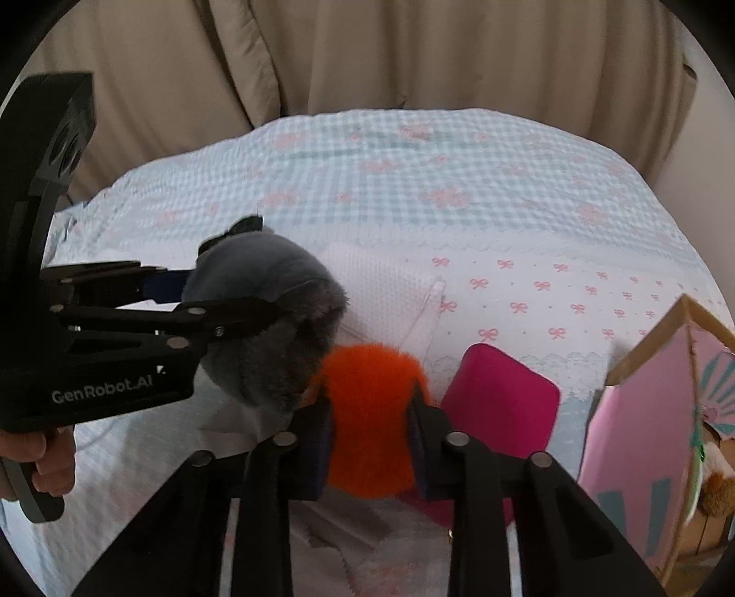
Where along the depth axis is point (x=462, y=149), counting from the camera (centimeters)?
34.1 cm
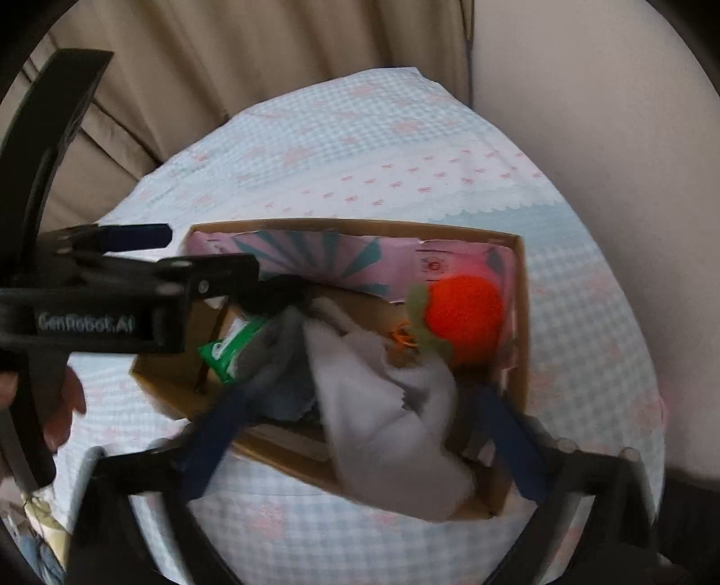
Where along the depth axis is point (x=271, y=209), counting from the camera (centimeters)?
36.8 cm
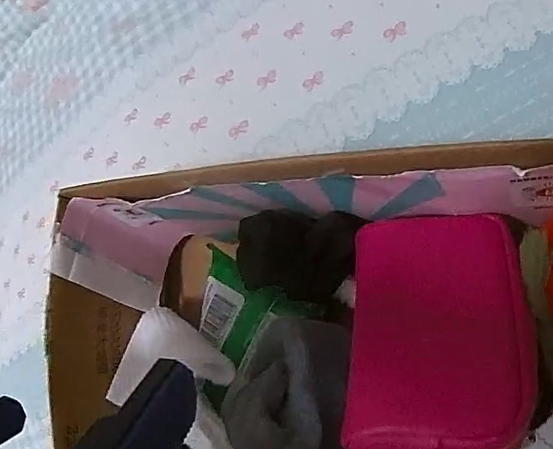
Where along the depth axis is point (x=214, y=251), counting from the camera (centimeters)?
28.1 cm
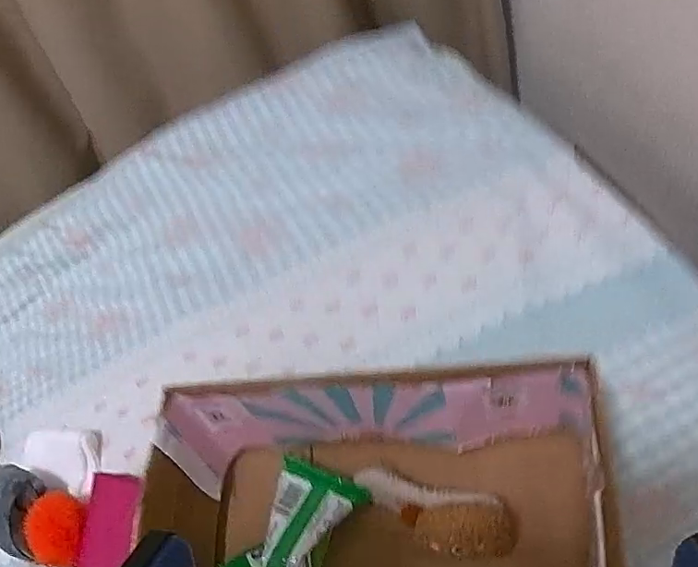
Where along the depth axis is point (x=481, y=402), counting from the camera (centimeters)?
36.5 cm
